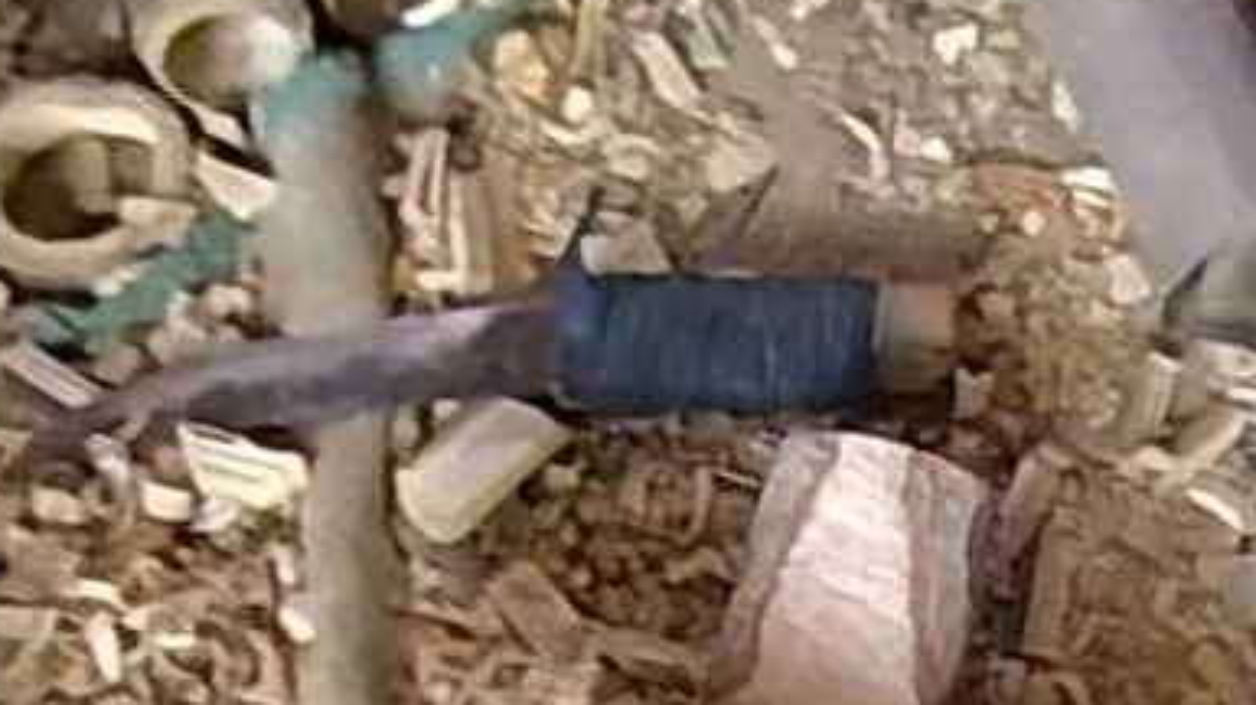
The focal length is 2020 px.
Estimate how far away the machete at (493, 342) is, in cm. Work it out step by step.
Opposite edges: (65, 413), (951, 359)
Actual size ≈ 28.2 cm
Size in the image = √((951 - 65)² + (413 - 359)²) = 888 px
Depth = focal length × actual size / size in the image = 2020 × 28.2 / 888 = 64.1 cm
